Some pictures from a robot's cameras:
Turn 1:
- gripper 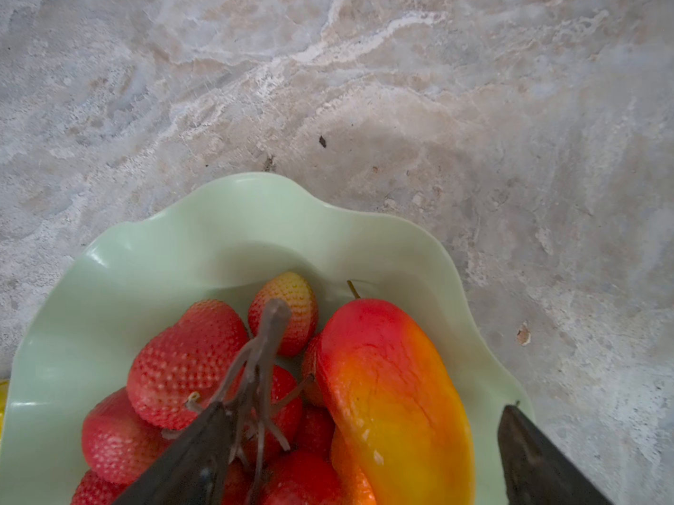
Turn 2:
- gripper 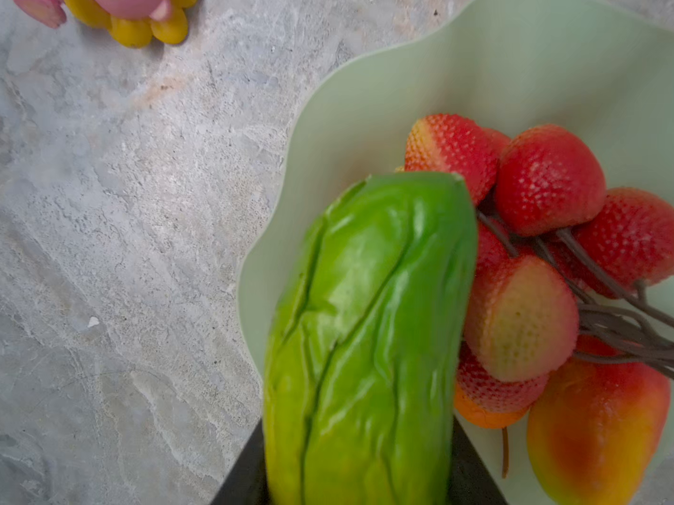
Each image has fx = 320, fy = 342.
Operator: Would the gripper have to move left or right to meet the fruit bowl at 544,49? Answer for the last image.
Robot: Right
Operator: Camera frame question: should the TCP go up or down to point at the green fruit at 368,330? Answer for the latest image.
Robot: Up
